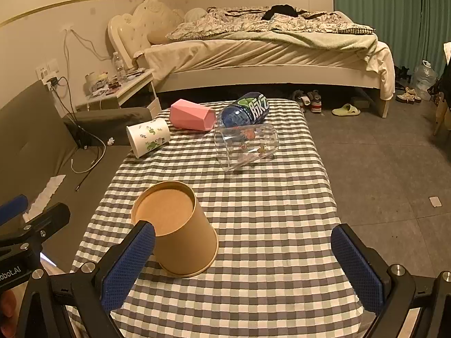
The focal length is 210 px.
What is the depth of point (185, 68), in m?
1.368
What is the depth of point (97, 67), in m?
1.125
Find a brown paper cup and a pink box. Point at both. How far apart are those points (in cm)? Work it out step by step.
Brown paper cup: pixel (185, 243), depth ≈ 19.2 cm
Pink box: pixel (185, 114), depth ≈ 43.9 cm
Gap across the image ≈ 19.7 cm
Depth gap = 43.9 − 19.2 = 24.7 cm
Total distance = √(gap across the image² + depth gap²) = √(19.7² + 24.7²) = 31.6 cm
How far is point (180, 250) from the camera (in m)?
0.193
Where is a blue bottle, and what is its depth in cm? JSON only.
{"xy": [250, 109], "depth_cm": 40.7}
